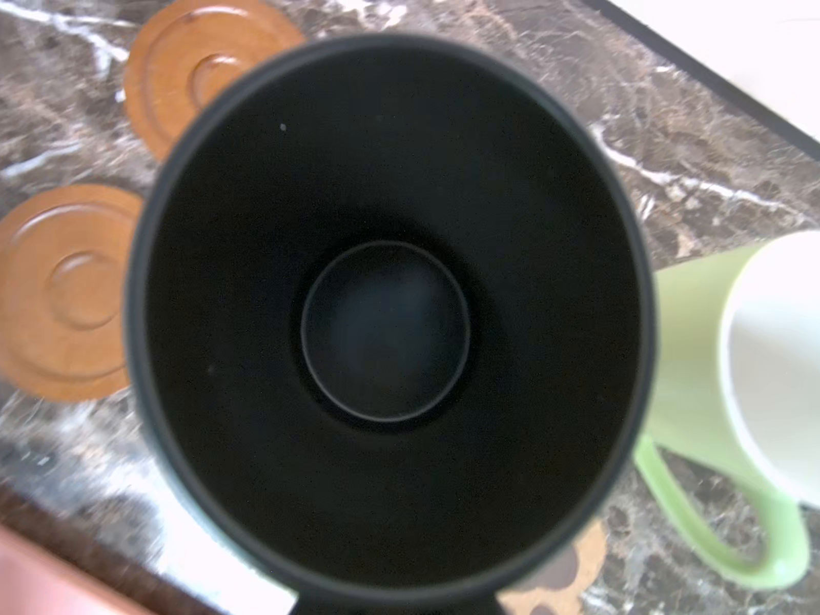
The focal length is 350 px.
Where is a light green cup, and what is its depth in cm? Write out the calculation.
Position in the image: (734, 308)
Edge pixels: (762, 243), (762, 588)
Span in pixels = 588 − 243 = 345 px
Physical span ≈ 11.2 cm
Depth = focal length × physical span ÷ span in pixels = 350 × 11.2 ÷ 345 = 11.4 cm
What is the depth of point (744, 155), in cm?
24.2
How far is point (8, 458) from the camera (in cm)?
18.3
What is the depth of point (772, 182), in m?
0.24
